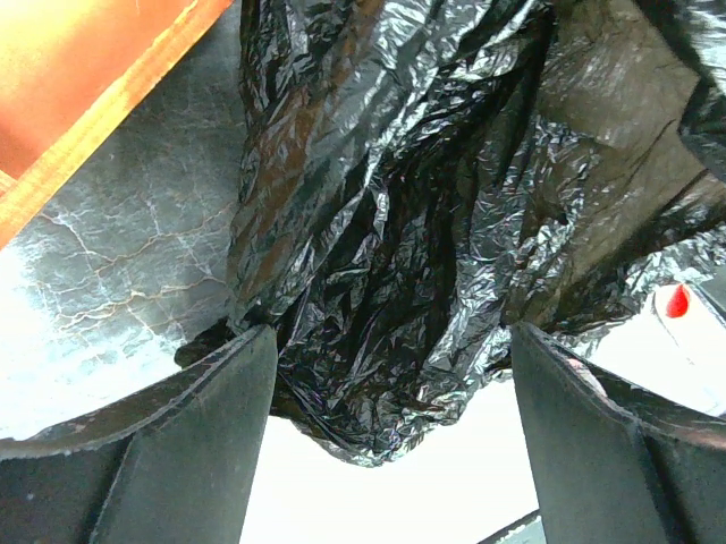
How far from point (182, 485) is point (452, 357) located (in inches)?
3.75

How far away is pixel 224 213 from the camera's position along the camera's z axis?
0.188 meters

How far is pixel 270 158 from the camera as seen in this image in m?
0.142

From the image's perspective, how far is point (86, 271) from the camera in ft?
0.551

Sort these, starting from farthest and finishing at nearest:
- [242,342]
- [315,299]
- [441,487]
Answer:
[441,487]
[315,299]
[242,342]

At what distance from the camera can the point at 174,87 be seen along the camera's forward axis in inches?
6.77

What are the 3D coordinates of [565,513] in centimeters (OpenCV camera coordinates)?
(4.3, 5.1, 10.0)

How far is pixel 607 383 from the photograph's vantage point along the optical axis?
9.4 centimetres

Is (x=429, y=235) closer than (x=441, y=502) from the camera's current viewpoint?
Yes

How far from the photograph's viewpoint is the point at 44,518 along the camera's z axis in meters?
0.056

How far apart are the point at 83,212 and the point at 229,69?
70mm

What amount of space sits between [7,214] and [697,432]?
141mm

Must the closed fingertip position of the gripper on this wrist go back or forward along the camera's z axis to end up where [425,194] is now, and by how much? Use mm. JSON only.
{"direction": "forward", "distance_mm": 19}

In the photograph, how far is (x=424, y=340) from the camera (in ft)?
0.522

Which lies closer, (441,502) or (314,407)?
(314,407)

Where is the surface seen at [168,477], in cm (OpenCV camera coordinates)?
(-3.2, 3.4, 8.2)

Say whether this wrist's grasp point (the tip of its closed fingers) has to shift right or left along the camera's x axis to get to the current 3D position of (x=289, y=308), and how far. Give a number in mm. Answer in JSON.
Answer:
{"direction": "left", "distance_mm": 30}

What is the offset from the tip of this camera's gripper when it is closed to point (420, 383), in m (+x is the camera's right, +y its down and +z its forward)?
(0.010, 0.018, 0.011)

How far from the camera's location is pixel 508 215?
0.161m

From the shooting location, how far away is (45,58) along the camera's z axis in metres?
0.150

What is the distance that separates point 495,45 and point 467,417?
201 millimetres

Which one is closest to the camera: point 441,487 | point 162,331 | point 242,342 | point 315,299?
point 242,342

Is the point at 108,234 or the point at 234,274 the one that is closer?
the point at 234,274

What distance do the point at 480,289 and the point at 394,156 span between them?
0.051 metres

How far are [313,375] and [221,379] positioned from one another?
0.057m

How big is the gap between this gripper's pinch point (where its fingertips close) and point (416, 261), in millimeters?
30

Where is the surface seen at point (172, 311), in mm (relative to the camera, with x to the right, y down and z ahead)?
(-69, 14, 184)
